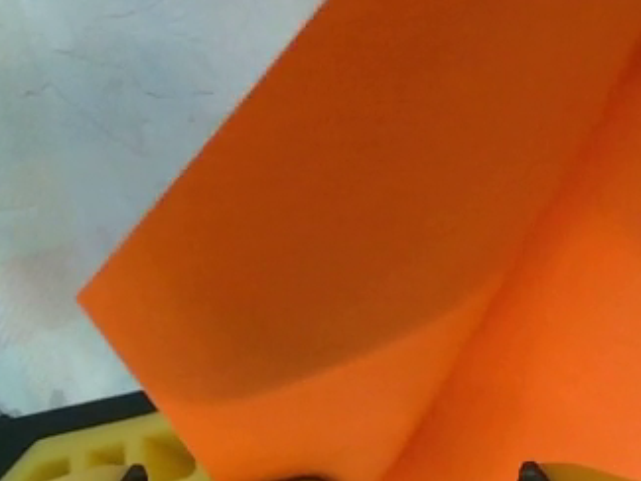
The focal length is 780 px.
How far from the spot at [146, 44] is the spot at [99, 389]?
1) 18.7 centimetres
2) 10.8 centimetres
1) 18.7 centimetres
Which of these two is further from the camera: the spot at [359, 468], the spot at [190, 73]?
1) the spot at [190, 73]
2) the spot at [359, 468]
1) the spot at [190, 73]
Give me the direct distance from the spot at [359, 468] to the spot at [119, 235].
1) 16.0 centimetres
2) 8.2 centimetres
1) 16.0 centimetres
